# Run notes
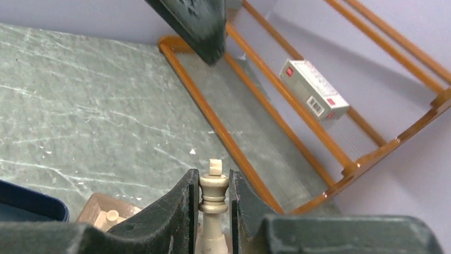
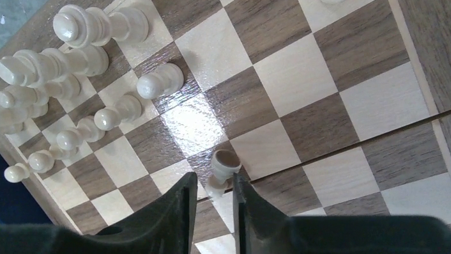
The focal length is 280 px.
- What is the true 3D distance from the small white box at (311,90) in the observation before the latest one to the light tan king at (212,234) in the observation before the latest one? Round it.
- I'd say 14 inches.
